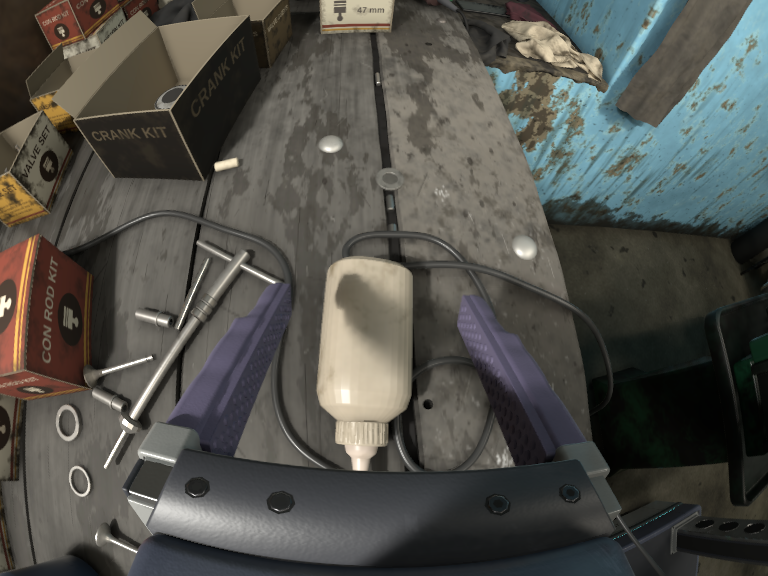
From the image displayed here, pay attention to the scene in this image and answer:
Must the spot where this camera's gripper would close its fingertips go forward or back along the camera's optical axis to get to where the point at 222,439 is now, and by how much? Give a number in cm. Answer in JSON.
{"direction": "back", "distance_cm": 9.1}

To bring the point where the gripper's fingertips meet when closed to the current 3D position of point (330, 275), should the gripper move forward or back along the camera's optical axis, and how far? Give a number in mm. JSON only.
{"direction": "forward", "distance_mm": 69}

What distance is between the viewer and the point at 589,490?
2.07 inches

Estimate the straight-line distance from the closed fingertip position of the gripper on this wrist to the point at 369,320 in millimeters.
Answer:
50

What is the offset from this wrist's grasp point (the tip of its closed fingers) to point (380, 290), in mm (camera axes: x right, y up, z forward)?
(2, 7, 58)

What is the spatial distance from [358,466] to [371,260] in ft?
0.44

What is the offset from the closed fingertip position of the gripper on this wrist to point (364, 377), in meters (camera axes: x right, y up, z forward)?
(-0.008, -0.044, 0.034)

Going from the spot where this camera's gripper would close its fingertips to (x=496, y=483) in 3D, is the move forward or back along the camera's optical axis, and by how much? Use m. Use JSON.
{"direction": "back", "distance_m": 0.112}

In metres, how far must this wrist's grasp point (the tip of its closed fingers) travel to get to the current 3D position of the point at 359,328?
0.05

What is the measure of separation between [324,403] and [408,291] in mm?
92

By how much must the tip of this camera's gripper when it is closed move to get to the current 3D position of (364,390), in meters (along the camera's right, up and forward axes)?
(-0.008, -0.051, 0.032)

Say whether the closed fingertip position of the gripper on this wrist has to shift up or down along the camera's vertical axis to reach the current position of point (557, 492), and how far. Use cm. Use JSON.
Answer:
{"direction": "down", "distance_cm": 3.0}

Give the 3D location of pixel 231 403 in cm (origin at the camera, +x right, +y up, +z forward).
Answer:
(-4.1, -3.1, 8.6)

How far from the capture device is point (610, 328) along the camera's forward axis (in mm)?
1158

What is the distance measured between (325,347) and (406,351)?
51 mm

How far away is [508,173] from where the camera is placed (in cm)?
34.2

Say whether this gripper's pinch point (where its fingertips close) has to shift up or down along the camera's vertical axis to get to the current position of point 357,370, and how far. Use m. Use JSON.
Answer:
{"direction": "down", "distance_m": 0.040}

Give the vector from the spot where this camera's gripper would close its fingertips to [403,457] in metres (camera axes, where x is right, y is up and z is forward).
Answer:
(0.017, -0.110, 0.060)

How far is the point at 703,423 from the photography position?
57.5 cm

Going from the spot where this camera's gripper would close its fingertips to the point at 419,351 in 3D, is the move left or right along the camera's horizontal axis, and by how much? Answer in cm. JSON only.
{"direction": "right", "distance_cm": 3.1}
